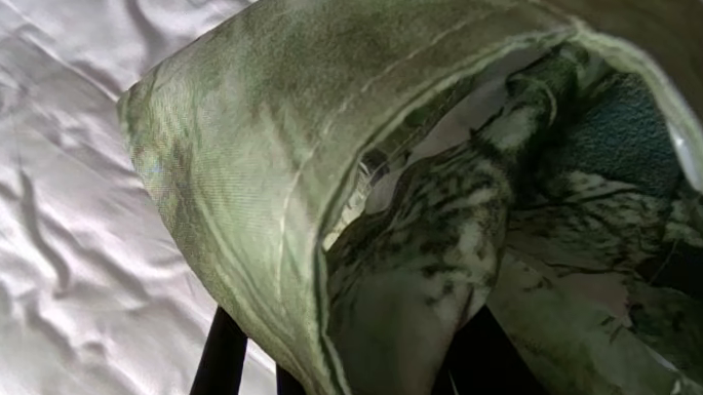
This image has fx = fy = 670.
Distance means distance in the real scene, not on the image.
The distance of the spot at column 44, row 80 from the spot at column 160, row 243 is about 18.4 centimeters.
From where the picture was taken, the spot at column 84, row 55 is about 54.6 centimeters away.
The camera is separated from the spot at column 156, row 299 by 45.8 centimeters.
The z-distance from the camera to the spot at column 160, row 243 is 47.8 centimeters.
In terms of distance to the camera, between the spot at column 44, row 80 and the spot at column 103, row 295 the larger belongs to the spot at column 44, row 80.
